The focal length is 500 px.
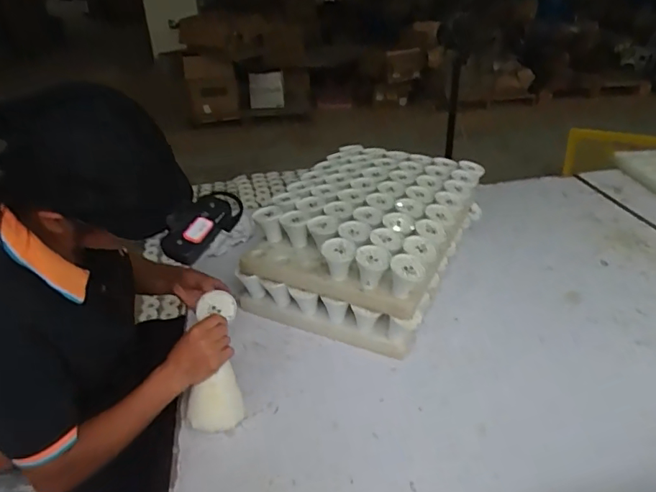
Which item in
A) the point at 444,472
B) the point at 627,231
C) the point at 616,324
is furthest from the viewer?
the point at 627,231

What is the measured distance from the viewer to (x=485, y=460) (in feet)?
2.46

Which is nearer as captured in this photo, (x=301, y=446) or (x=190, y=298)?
(x=301, y=446)

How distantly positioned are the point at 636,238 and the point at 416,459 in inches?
36.20

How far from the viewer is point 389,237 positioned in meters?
0.96

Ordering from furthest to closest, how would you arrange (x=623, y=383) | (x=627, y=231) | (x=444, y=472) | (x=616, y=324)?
(x=627, y=231) → (x=616, y=324) → (x=623, y=383) → (x=444, y=472)

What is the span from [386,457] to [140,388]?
15.13 inches

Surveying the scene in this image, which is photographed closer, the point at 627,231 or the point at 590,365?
the point at 590,365

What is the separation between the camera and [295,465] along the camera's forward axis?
2.468 feet

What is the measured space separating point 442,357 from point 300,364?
0.896 feet

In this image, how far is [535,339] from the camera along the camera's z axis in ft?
3.20

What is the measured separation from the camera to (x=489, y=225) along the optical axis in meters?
1.43

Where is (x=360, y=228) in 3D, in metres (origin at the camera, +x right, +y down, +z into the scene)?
(0.065, -0.035, 0.985)

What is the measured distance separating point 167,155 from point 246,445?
468 mm

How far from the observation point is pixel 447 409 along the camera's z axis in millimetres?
843

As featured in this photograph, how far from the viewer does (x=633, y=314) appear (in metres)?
1.02

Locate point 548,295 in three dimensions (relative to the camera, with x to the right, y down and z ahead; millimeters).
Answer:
(493, 110, 1116)

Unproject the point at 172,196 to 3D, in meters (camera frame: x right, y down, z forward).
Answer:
(-0.197, -0.063, 0.632)

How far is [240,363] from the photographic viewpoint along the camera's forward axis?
3.002ft

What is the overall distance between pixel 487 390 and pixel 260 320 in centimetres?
45.1

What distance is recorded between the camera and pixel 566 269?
1.19 m

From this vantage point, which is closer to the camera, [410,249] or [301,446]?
[301,446]

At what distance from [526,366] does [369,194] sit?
0.48 m
